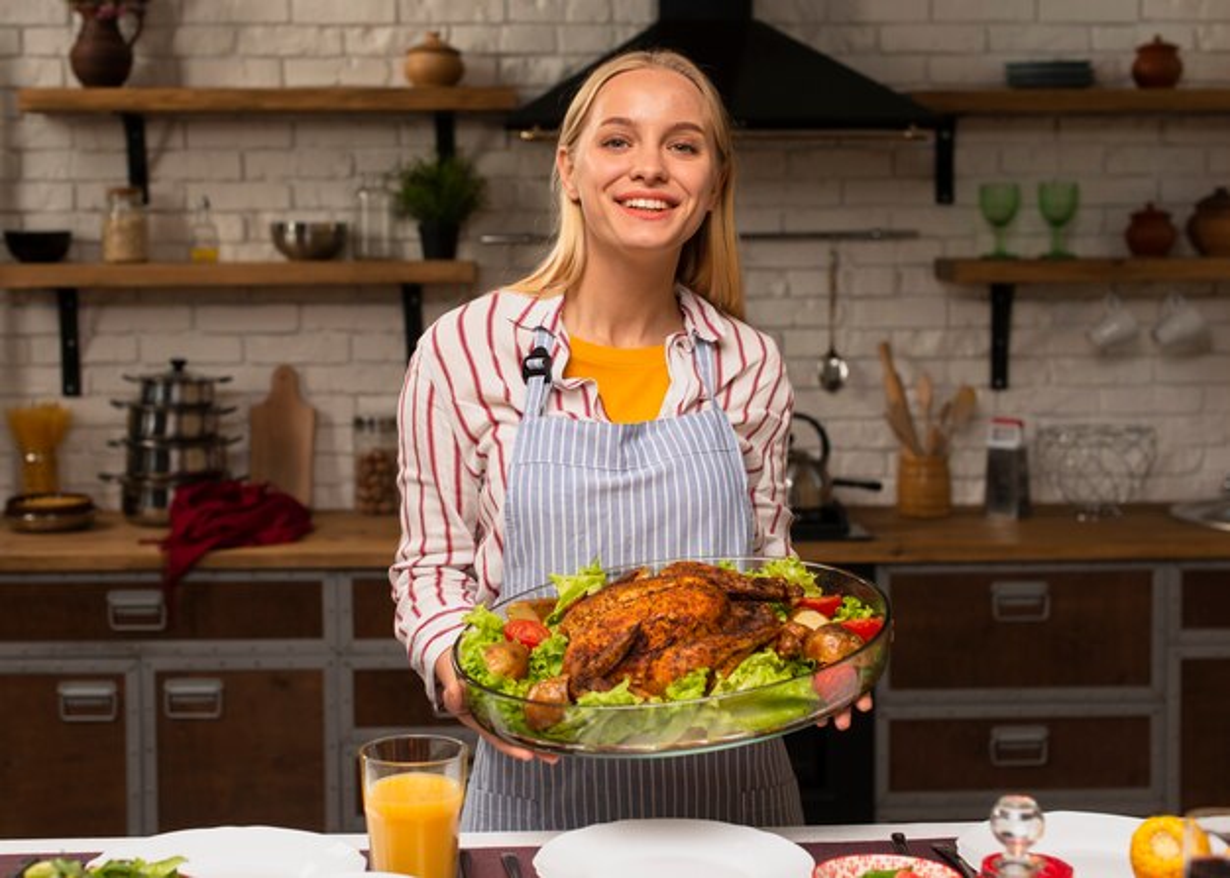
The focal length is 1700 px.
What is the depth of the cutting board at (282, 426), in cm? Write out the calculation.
Edge pixels: (284, 364), (281, 490)
Physical size ≈ 33.9 cm
Apparent size = √((284 - 281)² + (490 - 364)²) = 126 px
Distance from the camera = focal length · physical size / apparent size = 1700 · 33.9 / 126 = 457.4 cm
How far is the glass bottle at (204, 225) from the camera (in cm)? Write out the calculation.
Edge pixels: (204, 194), (204, 263)
Physical size ≈ 18.0 cm
Apparent size = 263 - 194 = 69 px
Distance from the camera = focal length · physical size / apparent size = 1700 · 18.0 / 69 = 443.5 cm
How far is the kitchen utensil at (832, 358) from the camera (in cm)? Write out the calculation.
Edge pixels: (833, 246), (833, 394)
Physical size ≈ 39.2 cm
Apparent size = 394 - 246 = 148 px
Distance from the camera = focal length · physical size / apparent size = 1700 · 39.2 / 148 = 450.3 cm
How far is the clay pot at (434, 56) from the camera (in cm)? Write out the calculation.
Edge pixels: (403, 64), (464, 64)
Physical size ≈ 15.5 cm
Apparent size = 464 - 403 = 61 px
Distance from the camera = focal length · physical size / apparent size = 1700 · 15.5 / 61 = 432.0 cm
